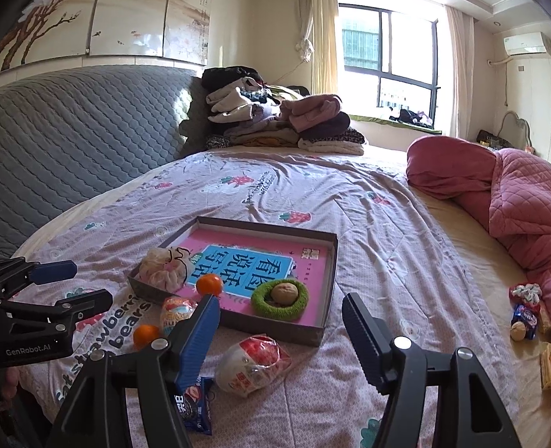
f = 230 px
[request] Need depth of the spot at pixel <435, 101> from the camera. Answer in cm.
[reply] 248.6cm
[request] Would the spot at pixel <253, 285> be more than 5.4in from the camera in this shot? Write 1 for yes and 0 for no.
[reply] 1
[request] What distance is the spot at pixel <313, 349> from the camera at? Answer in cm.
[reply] 23.8cm
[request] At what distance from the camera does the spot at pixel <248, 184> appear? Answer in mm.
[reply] 716mm
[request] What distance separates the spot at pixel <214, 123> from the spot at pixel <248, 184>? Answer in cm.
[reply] 93.3cm
